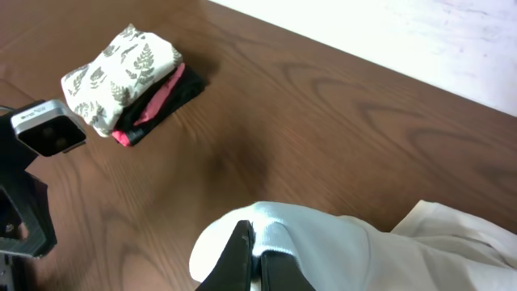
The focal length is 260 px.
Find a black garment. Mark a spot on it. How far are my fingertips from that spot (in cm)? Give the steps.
Where the fingertips would meet: pixel (255, 240), depth ≈ 9.5 cm
Black garment: pixel (189, 87), depth ≈ 58.0 cm
Ahead = object depth − fingertip depth = 58.0 − 9.5 = 48.5 cm
Right of the fingertips ≈ -14.7 cm
Down from the fingertips ≈ -16.0 cm
Straight-line distance = √(ahead² + right² + down²) = √(48.5² + (-14.7)² + (-16.0)²) = 53.1 cm
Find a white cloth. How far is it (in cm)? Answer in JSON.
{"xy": [446, 250], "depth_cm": 30.2}
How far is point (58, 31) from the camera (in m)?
0.692
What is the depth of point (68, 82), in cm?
55.5
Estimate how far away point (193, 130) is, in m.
0.546
